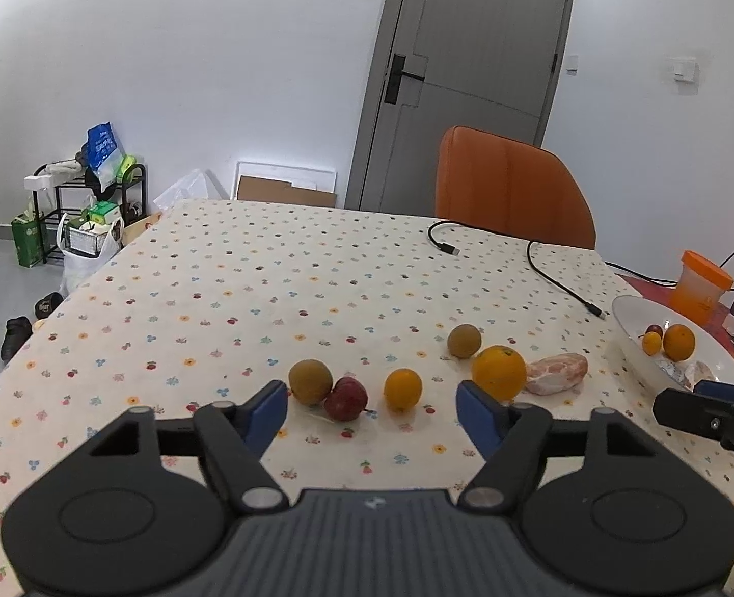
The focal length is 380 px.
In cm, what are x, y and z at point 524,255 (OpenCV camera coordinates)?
(23.5, -6.4, 52.9)

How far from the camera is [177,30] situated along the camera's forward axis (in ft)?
4.05

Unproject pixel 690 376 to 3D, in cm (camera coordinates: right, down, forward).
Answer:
(32.3, 7.9, 27.1)

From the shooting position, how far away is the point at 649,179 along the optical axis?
0.97m

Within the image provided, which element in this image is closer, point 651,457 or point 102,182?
point 651,457

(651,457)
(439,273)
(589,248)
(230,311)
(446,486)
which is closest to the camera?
(651,457)

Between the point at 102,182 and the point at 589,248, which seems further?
the point at 102,182

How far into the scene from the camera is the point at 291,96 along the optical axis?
4.841ft

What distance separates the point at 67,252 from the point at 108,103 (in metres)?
0.76

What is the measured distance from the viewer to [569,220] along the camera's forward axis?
76.6cm

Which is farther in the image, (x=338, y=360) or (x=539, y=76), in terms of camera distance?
(x=539, y=76)

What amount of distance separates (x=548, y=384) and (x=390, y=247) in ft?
0.83

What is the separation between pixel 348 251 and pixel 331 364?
19.0cm

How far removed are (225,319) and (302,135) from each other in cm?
150.6

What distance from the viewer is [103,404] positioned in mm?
174

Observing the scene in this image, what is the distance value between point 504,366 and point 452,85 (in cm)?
163.1

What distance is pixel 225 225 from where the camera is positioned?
42.3 centimetres

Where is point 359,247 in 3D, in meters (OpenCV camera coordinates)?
(-0.008, -0.058, 0.429)

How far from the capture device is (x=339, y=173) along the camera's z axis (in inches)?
65.80

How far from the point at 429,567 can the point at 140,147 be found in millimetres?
1968

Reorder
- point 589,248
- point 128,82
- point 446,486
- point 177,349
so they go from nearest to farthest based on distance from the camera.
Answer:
point 446,486
point 177,349
point 589,248
point 128,82

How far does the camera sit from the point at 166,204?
1.42 m

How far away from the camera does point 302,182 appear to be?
1.65m
